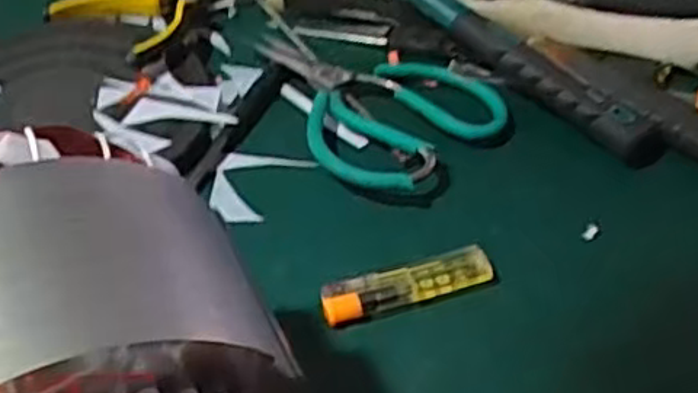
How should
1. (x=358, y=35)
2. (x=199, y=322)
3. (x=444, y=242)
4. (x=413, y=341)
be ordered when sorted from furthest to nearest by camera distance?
(x=358, y=35), (x=444, y=242), (x=413, y=341), (x=199, y=322)

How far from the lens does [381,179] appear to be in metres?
0.487

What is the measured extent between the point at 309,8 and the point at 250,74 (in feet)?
0.248

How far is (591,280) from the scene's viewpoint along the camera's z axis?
464 millimetres

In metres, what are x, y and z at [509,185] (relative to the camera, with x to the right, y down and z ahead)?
(0.090, -0.006, 0.503)

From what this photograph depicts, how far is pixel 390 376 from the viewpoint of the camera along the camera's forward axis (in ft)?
1.360

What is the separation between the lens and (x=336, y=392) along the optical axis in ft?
1.350

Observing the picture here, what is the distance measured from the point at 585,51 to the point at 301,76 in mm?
179

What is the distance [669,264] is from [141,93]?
33.0 centimetres

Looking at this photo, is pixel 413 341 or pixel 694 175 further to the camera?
pixel 694 175

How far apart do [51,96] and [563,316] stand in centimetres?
33.8

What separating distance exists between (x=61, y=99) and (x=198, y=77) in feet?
0.285

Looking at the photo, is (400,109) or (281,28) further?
(281,28)

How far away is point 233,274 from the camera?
0.326 meters

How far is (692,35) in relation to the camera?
0.557 metres

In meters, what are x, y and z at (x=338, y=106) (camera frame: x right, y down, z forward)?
(-0.007, -0.055, 0.553)

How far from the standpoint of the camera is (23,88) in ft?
1.880

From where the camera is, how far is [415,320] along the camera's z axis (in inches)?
17.34

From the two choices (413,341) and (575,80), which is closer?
(413,341)

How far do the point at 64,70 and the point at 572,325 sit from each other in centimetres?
35.6

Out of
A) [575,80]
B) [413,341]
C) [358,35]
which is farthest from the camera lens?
[358,35]

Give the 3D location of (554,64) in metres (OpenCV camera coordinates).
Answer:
(0.127, -0.081, 0.555)

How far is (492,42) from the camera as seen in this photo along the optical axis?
21.66 inches
